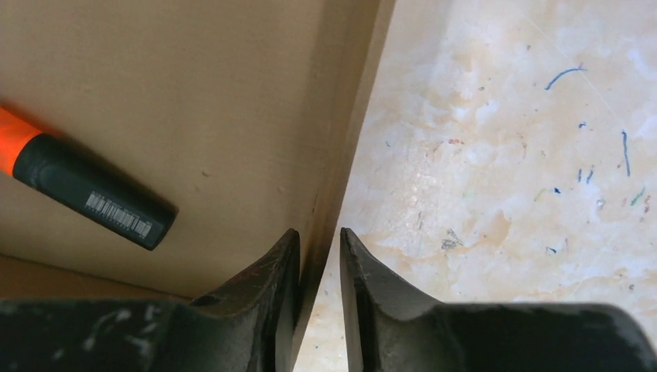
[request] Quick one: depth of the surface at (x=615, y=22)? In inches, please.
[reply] Estimated at 6.3 in.
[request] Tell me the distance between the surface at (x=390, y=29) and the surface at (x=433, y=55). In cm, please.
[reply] 2.5 cm
